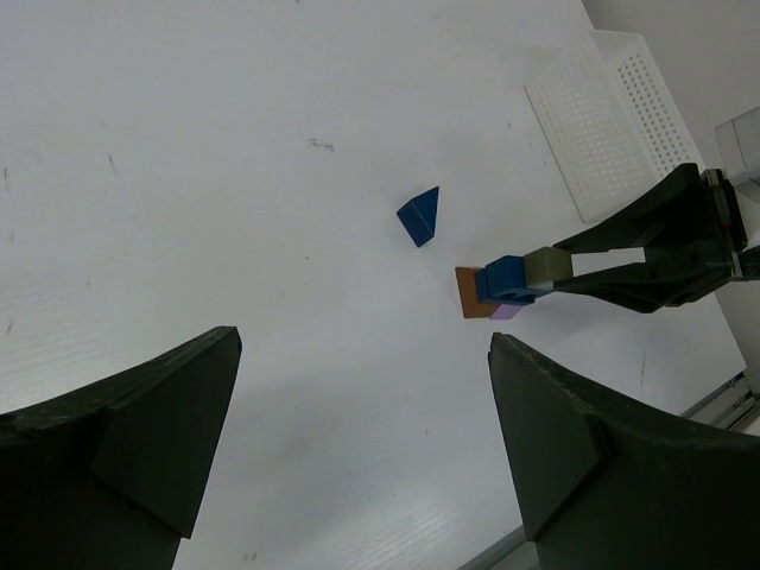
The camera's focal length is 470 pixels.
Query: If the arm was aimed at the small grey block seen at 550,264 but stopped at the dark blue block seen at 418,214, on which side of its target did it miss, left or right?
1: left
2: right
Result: 1: left
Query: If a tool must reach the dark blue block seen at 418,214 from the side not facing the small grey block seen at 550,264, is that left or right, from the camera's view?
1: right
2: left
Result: 2: left
